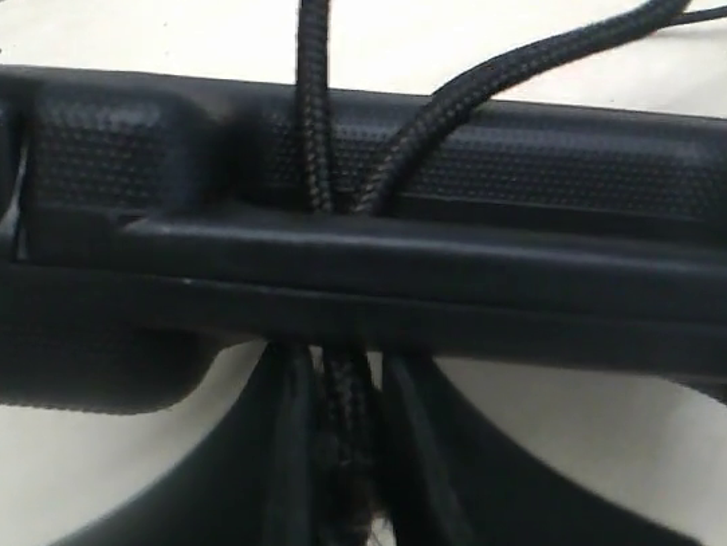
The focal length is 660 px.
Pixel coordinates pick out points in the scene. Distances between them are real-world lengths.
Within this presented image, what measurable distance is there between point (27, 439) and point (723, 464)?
0.285m

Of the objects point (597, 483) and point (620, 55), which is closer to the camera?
point (597, 483)

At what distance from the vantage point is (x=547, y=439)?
27.9 cm

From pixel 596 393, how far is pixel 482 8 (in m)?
0.228

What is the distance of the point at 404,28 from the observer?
375 mm

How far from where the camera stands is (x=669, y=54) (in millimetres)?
367

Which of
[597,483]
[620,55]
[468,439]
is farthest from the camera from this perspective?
[620,55]

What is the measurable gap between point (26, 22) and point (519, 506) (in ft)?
1.351

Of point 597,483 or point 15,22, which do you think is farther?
point 15,22

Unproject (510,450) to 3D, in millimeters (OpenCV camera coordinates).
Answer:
(18, 22, 83)

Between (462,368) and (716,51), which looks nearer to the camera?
(462,368)

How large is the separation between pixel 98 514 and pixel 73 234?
21.0 centimetres

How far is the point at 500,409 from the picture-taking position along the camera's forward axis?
0.282m

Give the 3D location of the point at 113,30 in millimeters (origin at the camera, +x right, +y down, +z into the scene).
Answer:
(-145, -141, 376)

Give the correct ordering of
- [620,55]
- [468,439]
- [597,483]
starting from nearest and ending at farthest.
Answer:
[468,439], [597,483], [620,55]

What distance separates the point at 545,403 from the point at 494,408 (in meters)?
0.022

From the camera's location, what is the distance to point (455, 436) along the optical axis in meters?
0.085

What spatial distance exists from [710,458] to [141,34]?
0.355m

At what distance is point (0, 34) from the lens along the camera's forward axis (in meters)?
0.373

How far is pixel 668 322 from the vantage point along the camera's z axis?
9.9 centimetres

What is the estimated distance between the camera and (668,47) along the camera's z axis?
369 mm

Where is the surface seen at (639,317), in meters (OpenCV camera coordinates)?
(0.040, 0.006, 0.098)

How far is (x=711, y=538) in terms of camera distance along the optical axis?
265mm
